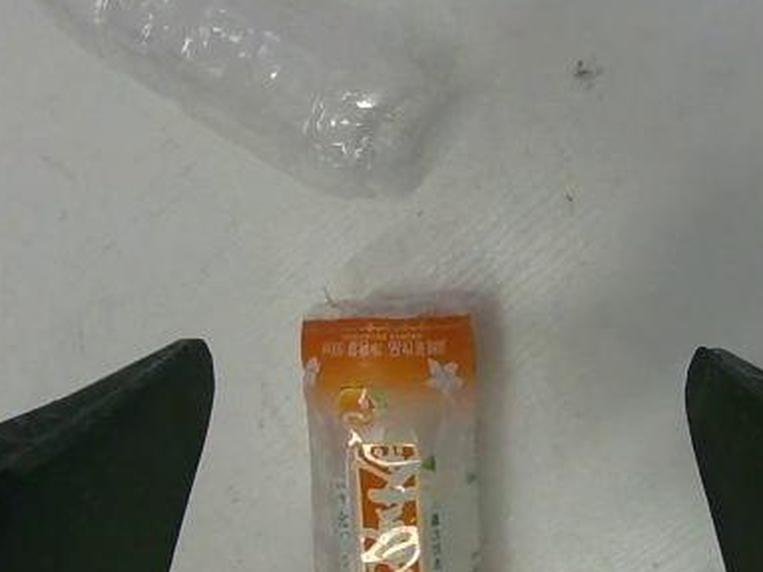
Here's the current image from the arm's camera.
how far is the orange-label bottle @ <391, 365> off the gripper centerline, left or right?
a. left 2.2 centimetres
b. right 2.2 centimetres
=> a
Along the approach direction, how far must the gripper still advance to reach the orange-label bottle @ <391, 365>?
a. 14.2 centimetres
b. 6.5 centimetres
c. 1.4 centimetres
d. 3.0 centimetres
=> b
